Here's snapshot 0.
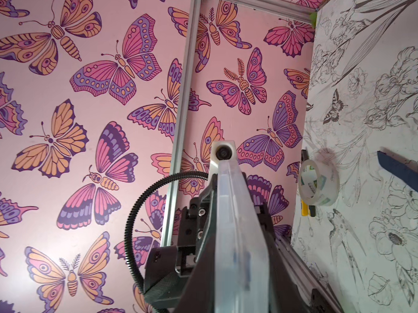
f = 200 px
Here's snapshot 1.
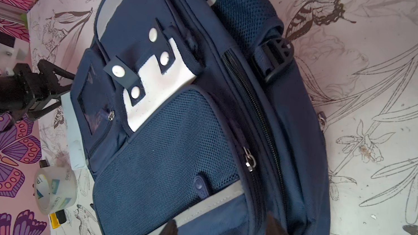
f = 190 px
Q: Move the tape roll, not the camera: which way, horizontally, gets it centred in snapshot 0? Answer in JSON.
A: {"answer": "left"}
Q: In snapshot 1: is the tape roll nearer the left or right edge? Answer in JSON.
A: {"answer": "left"}
